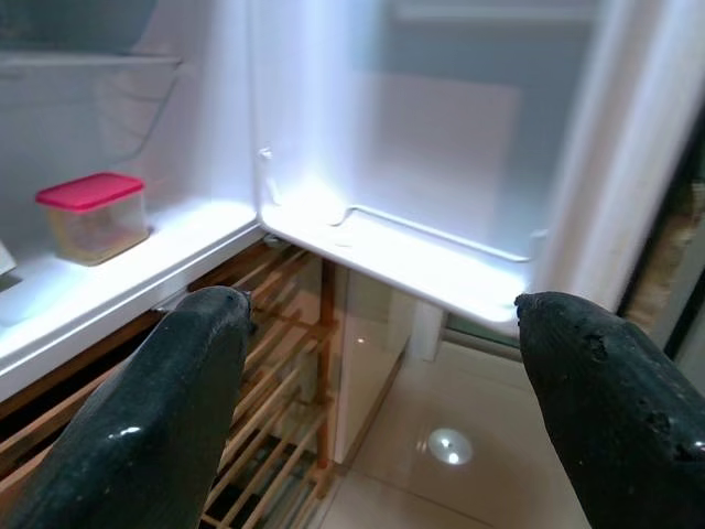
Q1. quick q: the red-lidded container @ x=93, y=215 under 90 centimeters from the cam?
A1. Yep

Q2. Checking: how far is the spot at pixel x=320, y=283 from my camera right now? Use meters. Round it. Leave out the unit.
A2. 0.72

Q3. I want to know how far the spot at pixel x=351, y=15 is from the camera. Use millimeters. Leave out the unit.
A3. 438

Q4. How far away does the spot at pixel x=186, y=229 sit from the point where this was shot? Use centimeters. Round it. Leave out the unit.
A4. 50

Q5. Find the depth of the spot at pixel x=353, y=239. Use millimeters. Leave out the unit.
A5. 500

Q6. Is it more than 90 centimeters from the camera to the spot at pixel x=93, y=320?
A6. Nope

